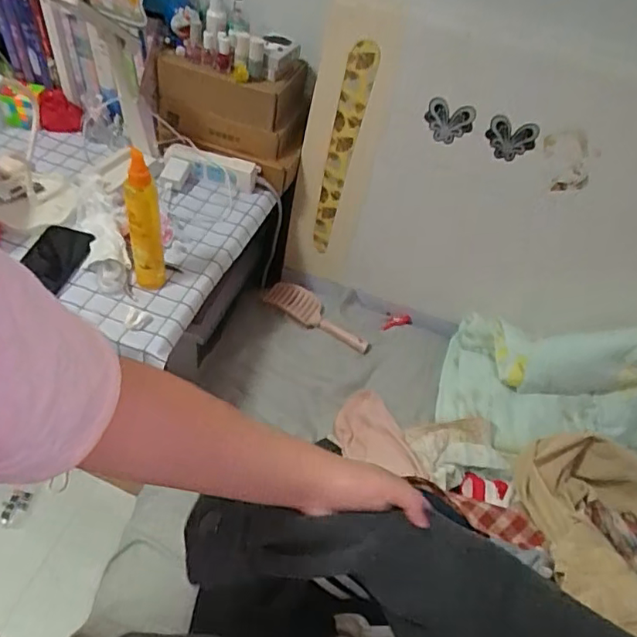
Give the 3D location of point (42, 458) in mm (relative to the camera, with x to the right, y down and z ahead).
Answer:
(-154, 78, 309)

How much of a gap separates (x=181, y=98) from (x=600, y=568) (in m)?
0.964

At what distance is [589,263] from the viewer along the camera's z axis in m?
1.015

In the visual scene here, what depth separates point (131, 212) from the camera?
72.1cm

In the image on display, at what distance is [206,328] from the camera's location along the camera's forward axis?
3.624 feet

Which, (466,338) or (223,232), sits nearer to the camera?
(223,232)

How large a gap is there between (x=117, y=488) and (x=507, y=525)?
908mm

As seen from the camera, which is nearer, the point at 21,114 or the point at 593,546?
the point at 593,546

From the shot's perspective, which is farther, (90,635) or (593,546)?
(90,635)

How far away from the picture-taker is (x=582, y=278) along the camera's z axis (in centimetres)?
103.5

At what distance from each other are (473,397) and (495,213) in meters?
0.342

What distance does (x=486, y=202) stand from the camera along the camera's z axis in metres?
1.000

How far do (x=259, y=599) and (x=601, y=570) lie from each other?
0.417m

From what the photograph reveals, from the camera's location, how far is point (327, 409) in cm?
100.3

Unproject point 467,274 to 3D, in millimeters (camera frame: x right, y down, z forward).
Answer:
(298, -89, 1110)

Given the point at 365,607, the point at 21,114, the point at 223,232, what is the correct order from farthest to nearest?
the point at 21,114 → the point at 223,232 → the point at 365,607

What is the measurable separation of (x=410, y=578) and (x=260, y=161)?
2.426 ft

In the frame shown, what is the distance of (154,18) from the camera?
0.957m

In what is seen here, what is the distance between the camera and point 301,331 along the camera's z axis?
1.074 metres

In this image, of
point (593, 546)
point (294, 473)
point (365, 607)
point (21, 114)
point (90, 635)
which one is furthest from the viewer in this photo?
point (21, 114)

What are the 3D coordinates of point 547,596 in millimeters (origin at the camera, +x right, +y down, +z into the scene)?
(188, 228, 453)

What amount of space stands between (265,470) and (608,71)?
1.020 meters

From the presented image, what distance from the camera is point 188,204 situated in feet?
3.145
